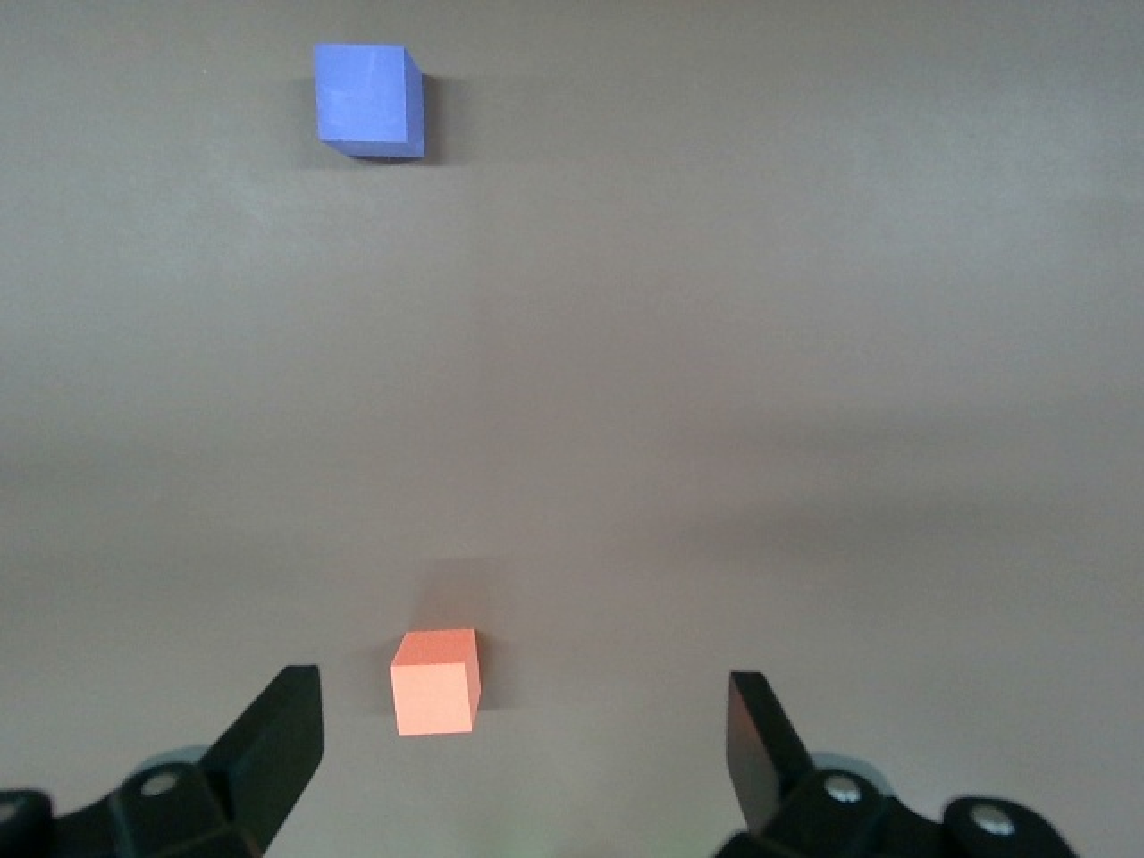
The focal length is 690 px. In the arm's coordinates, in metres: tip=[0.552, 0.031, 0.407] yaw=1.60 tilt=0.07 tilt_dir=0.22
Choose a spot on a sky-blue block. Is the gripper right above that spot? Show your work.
Sky-blue block: at (367, 84)
Going straight down, the gripper lands at: (551, 412)
Gap right in the picture: about -0.115 m
Gap up in the picture: about 0.231 m
Picture right, in the arm's axes = (cos(yaw), sin(yaw)) = (cos(1.60), sin(1.60)) = (-0.029, 1.000)
Picture up, in the arm's axes = (-sin(yaw), cos(yaw)) = (-1.000, -0.029)
Move = gap right * picture right + gap up * picture up = -0.115 * (-0.029, 1.000) + 0.231 * (-1.000, -0.029) = (-0.228, -0.122) m
Goal = tip + move = (0.552, 0.031) + (-0.228, -0.122) = (0.324, -0.091) m
Length of the move = sqrt((-0.228)^2 + (-0.122)^2) = 0.259 m
Lined up (within 0.02 m)? 0.259 >= 0.02, so no
